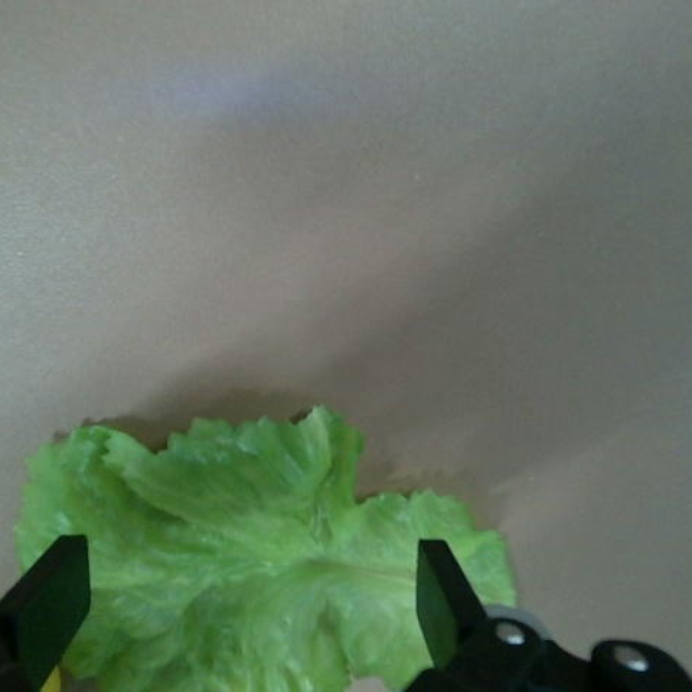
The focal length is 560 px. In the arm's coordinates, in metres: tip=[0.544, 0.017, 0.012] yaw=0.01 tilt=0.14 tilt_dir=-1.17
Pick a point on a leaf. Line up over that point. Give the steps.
Leaf: pixel (263, 562)
Going straight down, the gripper lands at: (258, 542)
Gap right in the picture ≈ 0.002 m
Gap up in the picture ≈ -0.012 m
Picture right, in the arm's axes = (cos(yaw), sin(yaw)) = (cos(0.01), sin(0.01)) = (1.000, 0.010)
Picture up, in the arm's axes = (-sin(yaw), cos(yaw)) = (-0.010, 1.000)
Move = gap right × picture right + gap up × picture up = 0.002 × (1.000, 0.010) + (-0.012) × (-0.010, 1.000) = (0.002, -0.012) m
Target = tip + move = (0.544, 0.017) + (0.002, -0.012) = (0.546, 0.005) m
Distance to move = √(0.002² + (-0.012)²) = 0.012 m
Lined up before moving (within 0.02 m)? 0.012 < 0.02, so yes
